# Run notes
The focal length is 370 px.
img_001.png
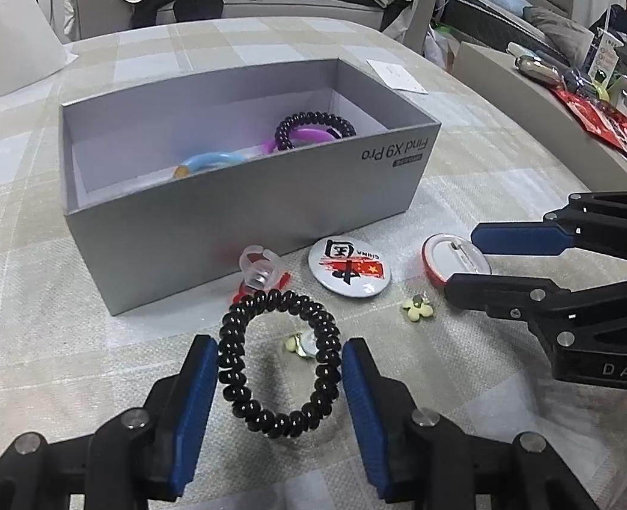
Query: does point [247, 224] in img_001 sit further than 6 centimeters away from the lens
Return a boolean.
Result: true
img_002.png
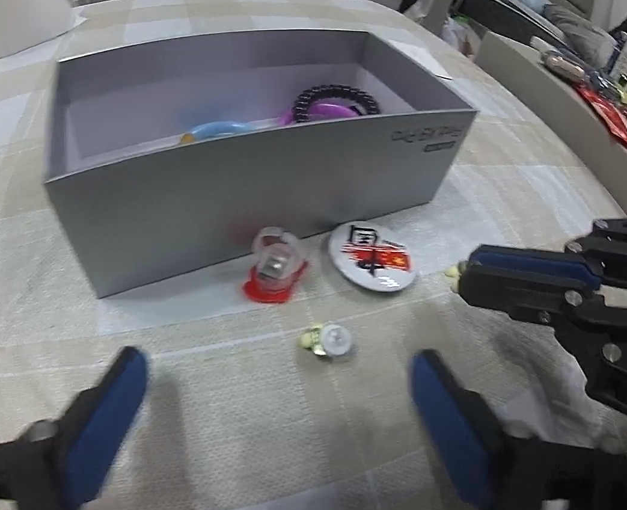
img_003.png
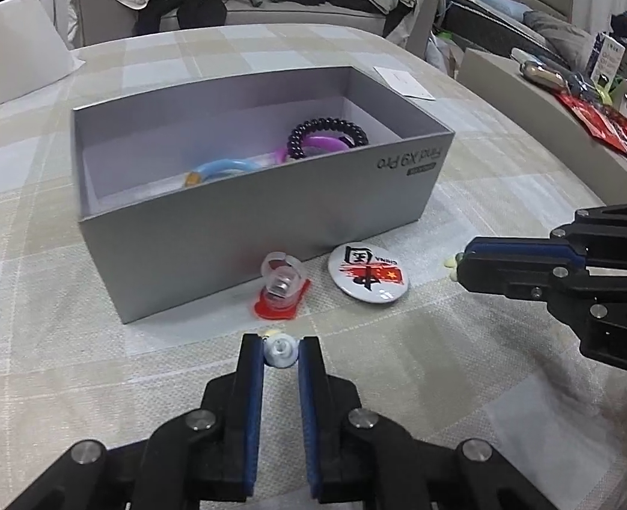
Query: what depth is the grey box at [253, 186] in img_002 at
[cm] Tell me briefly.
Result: That's 12.6 centimeters.
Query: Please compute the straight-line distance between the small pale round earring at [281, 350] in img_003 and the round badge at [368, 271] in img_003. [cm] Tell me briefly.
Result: Around 7.8 centimeters.
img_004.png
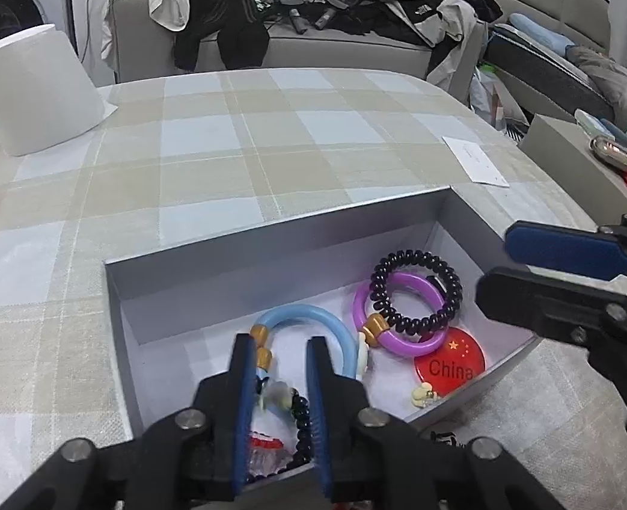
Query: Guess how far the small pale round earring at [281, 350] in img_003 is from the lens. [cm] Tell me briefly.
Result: Roughly 11.6 centimeters.
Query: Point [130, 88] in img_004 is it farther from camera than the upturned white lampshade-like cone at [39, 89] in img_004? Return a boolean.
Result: true
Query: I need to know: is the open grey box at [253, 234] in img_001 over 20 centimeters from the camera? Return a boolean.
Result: false
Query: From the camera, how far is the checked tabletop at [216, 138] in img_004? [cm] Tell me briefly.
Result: That's 32.4 centimeters.
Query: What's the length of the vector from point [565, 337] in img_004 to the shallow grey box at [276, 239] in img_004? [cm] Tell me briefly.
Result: Estimated: 12.1 centimeters.
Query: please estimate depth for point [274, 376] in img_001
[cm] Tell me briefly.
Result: It's about 14.5 centimeters away.
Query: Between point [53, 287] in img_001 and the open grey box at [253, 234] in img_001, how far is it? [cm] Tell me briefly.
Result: Just about 10.6 centimeters.
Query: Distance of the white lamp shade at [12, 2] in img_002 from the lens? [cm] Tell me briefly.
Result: 21.5 centimeters, roughly.
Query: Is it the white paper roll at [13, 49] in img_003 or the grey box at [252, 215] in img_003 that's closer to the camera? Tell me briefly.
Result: That would be the grey box.
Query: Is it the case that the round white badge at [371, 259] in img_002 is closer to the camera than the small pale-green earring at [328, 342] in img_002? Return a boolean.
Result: false
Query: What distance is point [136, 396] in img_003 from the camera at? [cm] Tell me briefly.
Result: The camera is 12.7 centimeters from point [136, 396] in img_003.
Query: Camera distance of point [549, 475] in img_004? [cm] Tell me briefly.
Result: Roughly 14.4 centimeters from the viewpoint.
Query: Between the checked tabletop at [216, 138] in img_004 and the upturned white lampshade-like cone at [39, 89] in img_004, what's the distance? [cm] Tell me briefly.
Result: My estimate is 18.5 centimeters.
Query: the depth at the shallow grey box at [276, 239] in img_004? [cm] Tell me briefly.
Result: Close to 16.2 centimeters.
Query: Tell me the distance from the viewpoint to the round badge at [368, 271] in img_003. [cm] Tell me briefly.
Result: The depth is 18.1 centimeters.
